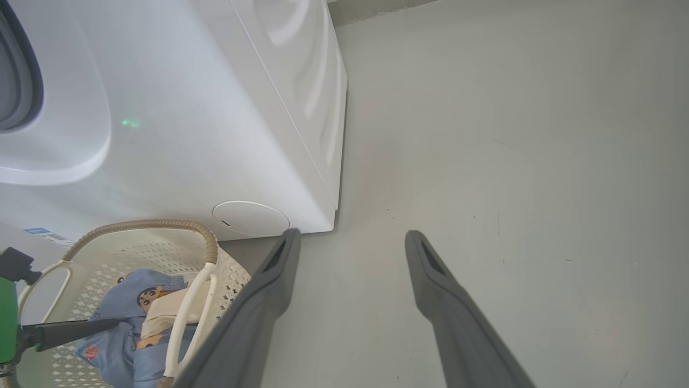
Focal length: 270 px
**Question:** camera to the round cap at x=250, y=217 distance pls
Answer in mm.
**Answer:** approximately 381 mm

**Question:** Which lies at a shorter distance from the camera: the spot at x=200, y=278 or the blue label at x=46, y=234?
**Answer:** the spot at x=200, y=278

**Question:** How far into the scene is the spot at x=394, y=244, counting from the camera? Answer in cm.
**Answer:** approximately 37.9 cm

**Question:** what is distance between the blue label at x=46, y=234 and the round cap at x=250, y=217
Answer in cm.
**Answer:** approximately 36.5 cm

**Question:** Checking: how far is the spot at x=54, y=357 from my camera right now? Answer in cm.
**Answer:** approximately 32.6 cm

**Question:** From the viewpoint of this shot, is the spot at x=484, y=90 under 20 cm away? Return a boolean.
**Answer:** false

